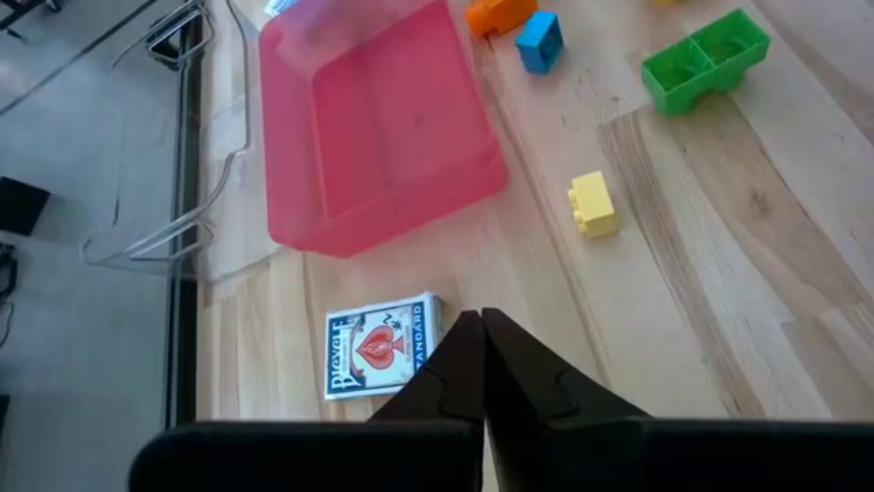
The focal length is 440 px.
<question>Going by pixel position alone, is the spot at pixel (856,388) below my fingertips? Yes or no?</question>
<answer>Yes.</answer>
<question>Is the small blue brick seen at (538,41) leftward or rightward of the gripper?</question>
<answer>The small blue brick seen at (538,41)? right.</answer>
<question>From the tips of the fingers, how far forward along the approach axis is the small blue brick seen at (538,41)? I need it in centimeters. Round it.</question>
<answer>Roughly 27 centimeters.</answer>
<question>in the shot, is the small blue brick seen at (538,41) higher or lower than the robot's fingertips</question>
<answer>The small blue brick seen at (538,41) is higher in the shot.</answer>
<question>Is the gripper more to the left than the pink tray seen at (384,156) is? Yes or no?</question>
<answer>no</answer>
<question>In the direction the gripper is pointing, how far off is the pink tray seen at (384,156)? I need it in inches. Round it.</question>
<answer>Close to 12 inches.</answer>
